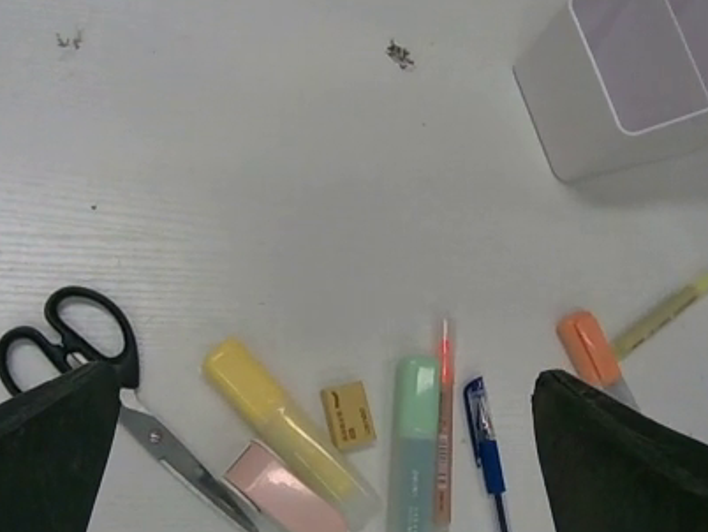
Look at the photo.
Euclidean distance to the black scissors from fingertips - 9.1in.
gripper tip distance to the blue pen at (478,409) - 10.2in.
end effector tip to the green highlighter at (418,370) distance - 9.2in.
